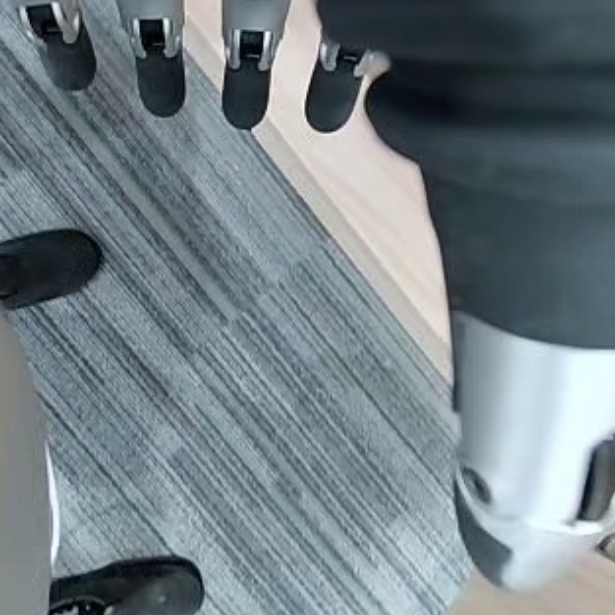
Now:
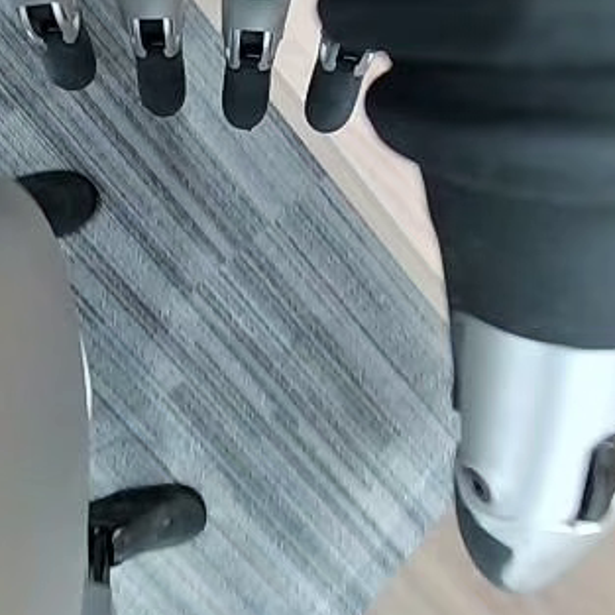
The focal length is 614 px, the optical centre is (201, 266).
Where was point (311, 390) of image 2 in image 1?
[314, 458]
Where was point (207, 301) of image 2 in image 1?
[208, 363]
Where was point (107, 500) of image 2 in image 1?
[99, 572]
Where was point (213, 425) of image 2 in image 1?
[213, 494]
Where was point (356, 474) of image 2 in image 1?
[362, 550]
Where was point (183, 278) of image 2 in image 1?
[185, 339]
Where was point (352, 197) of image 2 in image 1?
[358, 260]
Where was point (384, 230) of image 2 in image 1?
[390, 295]
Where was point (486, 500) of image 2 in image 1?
on the gripper
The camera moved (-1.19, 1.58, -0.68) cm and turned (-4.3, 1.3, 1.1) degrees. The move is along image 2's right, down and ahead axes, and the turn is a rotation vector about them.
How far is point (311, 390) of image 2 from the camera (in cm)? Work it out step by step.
Match in image 1: (314, 458)
Lens distortion: small
With the camera's turn undone = (314, 458) rotated by (4.3, -1.3, -1.1) degrees = (301, 406)
Shift in y = 406 - 390 = 16 px
Pixels from centre = 406 - 266 = 140 px
Depth = (focal length * move down - pixels from centre * move ahead) / shift = (614 * 1.58 - 140 * (-0.68)) / 16 = (970.12 - (-95.2)) / 16 = 1065.32 / 16 = 66.6 cm
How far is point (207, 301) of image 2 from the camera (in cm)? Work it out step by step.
Match in image 1: (208, 363)
Lens distortion: small
With the camera's turn undone = (208, 363) rotated by (4.3, -1.3, -1.1) degrees = (195, 316)
Shift in y = 316 - 301 = 15 px
Pixels from centre = 316 - 266 = 50 px
Depth = (focal length * move down - pixels from centre * move ahead) / shift = (614 * 1.58 - 50 * (-0.68)) / 15 = (970.12 - (-34)) / 15 = 1004.12 / 15 = 66.9 cm
